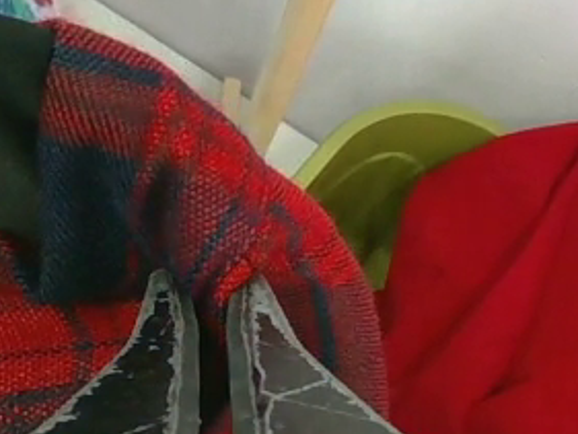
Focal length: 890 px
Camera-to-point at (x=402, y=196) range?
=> Approx. 50.4 cm
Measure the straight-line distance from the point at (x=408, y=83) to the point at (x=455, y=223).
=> Approx. 12.5 cm
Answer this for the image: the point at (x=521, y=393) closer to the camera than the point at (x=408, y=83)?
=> Yes
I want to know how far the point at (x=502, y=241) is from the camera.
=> Approx. 45.9 cm
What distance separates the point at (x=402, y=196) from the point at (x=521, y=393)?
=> Approx. 12.9 cm
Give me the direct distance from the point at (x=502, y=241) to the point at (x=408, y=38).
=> Approx. 14.8 cm
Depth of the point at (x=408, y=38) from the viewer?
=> Approx. 53.7 cm
